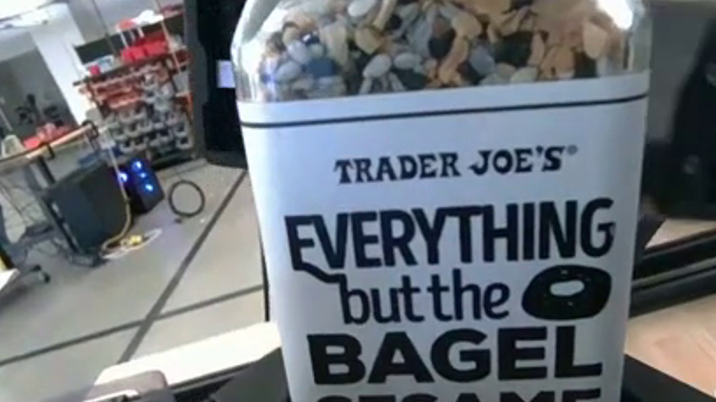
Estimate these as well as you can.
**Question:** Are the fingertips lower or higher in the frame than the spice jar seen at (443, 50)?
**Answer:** lower

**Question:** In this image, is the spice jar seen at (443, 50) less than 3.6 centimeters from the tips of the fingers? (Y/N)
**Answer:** N

